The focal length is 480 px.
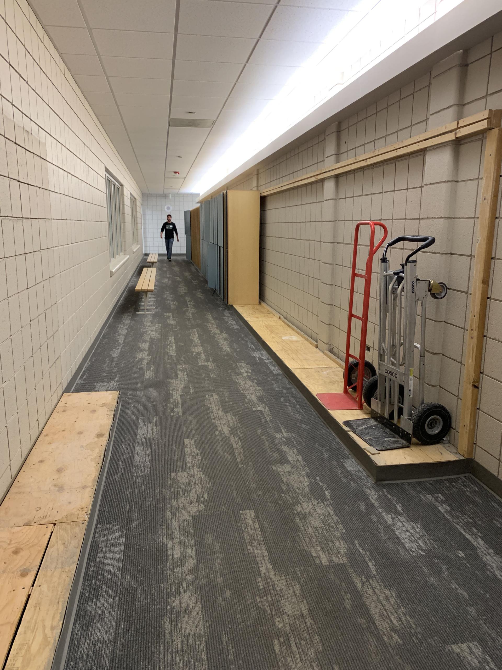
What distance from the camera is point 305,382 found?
3883 mm

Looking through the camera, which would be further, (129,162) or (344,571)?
(129,162)

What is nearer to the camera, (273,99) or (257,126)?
(273,99)

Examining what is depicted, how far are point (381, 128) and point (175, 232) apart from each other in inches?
536

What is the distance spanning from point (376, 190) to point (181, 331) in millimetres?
3144

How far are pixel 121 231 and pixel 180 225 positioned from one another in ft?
34.8

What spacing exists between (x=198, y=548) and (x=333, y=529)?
0.61 meters

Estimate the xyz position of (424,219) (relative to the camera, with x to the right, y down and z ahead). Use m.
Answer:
(1.06, -0.71, 2.92)

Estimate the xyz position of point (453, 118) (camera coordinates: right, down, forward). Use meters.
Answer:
(1.10, -1.18, 2.61)

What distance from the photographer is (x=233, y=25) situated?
129 inches

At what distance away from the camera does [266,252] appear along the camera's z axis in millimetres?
7613

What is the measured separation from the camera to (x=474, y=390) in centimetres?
255

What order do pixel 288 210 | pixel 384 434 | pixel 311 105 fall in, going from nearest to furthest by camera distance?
1. pixel 384 434
2. pixel 311 105
3. pixel 288 210

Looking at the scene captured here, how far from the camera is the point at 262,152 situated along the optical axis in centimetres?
664

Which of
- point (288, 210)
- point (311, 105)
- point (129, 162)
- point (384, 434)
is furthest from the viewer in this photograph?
point (129, 162)

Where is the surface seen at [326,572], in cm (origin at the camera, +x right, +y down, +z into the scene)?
(29, 93, 187)

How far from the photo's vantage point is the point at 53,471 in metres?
2.31

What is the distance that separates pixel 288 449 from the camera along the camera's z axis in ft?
9.55

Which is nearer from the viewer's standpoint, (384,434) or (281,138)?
(384,434)

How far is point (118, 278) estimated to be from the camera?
8430mm

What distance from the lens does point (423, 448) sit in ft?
8.89

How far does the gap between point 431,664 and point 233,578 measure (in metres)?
0.73

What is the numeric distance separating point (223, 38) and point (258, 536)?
3.38 metres
